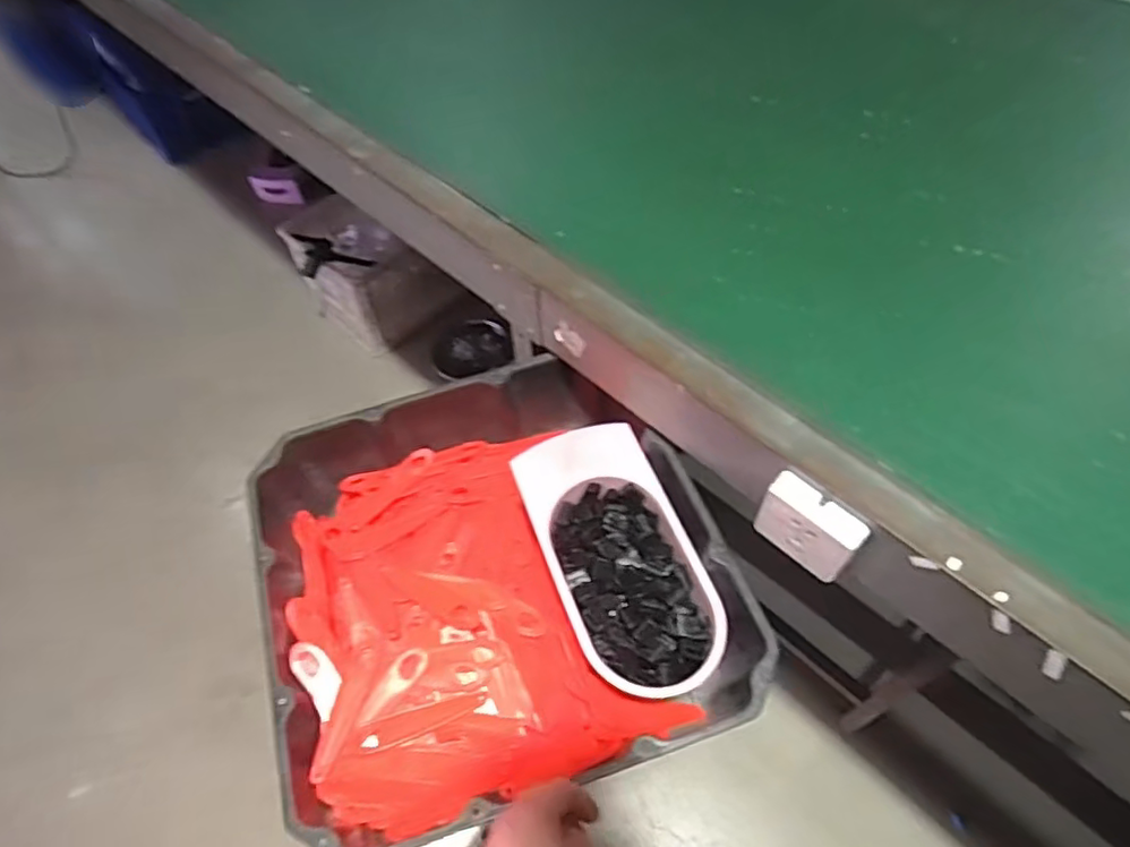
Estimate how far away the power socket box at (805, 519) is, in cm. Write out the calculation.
Edge pixels: (766, 490), (854, 556)
Actual span ≈ 9.6 cm
Span in the image = √((854 − 766)² + (556 − 490)²) = 110 px
Focal length ≈ 680 px
Depth = focal length × actual span / span in the image = 680 × 9.6 / 110 = 59.3 cm
